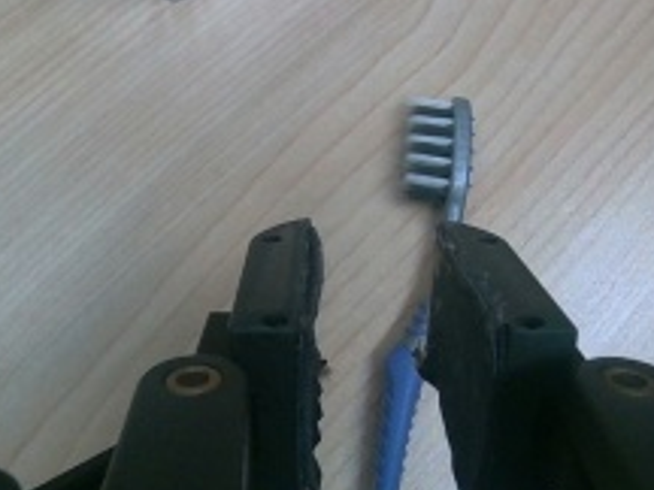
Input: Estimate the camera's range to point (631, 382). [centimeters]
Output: 7.3 cm
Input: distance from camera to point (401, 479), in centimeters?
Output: 16.6 cm
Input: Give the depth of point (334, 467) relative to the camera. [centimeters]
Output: 16.6 cm
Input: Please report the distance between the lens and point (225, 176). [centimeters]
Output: 17.6 cm
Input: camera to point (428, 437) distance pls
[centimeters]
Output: 16.8 cm
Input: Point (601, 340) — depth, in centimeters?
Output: 17.6 cm
